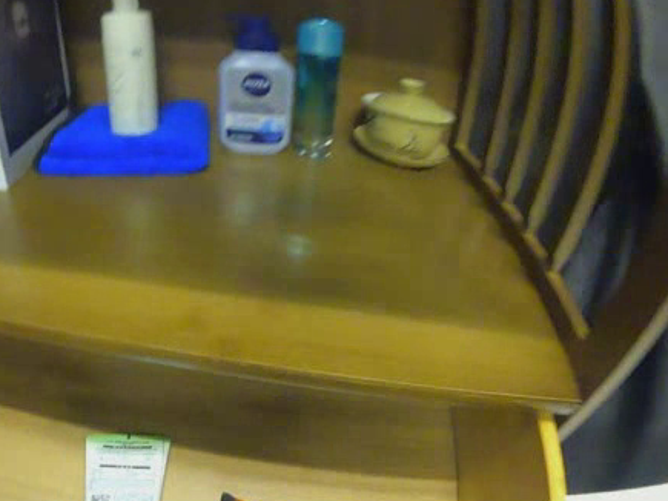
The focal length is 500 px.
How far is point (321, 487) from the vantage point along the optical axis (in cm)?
29.6

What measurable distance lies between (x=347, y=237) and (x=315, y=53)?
0.578ft

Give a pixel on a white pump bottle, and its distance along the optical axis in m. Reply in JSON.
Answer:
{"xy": [129, 53], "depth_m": 0.363}

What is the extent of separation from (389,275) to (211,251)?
0.110 meters

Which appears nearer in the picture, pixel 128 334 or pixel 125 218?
pixel 128 334

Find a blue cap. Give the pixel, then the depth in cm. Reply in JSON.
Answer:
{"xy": [257, 37], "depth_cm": 36.9}

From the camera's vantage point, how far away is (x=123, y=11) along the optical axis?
1.145ft

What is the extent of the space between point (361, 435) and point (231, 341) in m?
0.162

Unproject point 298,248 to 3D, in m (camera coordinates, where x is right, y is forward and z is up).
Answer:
(-0.022, 0.315, 0.001)

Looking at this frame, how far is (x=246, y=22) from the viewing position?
1.186ft

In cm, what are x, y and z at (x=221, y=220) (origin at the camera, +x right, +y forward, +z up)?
(-7.4, 33.0, 2.3)

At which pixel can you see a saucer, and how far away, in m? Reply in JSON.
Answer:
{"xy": [403, 159], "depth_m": 0.450}

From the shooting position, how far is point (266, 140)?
16.59 inches

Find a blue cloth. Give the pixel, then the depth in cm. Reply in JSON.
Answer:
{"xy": [129, 145], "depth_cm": 36.4}

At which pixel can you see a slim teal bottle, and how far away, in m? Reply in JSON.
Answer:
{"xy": [317, 83], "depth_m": 0.406}

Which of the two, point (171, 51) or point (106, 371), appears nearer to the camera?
point (106, 371)

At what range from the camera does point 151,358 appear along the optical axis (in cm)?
22.3

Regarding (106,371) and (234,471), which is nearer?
(234,471)

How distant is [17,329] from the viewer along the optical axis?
21.4 cm

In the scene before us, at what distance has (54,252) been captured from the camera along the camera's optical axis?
26.8cm

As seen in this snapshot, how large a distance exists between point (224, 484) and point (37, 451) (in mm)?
127

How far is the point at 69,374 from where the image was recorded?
1.040 ft
